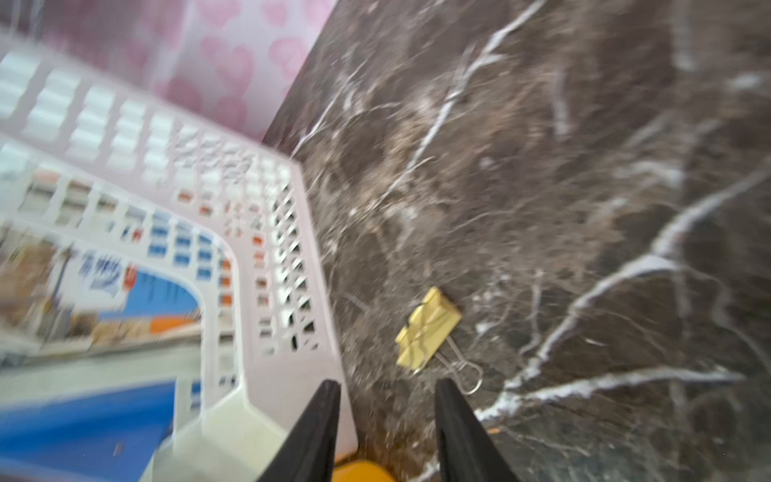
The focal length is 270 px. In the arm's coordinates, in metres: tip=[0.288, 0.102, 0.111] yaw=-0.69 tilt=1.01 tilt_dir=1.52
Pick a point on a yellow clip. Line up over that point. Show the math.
Yellow clip: at (435, 317)
Spot straight below the gripper: (497, 368)
Offset right in the picture ~ -0.029 m
Offset up in the picture ~ 0.028 m
Picture right, in the arm's axes = (cos(yaw), sin(yaw)) = (cos(-0.69), sin(-0.69)) = (0.771, -0.637)
Picture up, in the arm's axes = (-sin(yaw), cos(yaw)) = (0.637, 0.771)
Move = offset right * picture right + offset up * picture up = -0.029 * (0.771, -0.637) + 0.028 * (0.637, 0.771) = (-0.005, 0.040) m
Goal = tip + move = (0.288, 0.102) + (-0.005, 0.040) = (0.283, 0.142) m
Distance to move = sqrt((-0.005)**2 + 0.040**2) = 0.040 m
Lined up already (within 0.02 m)? 0.040 >= 0.02, so no
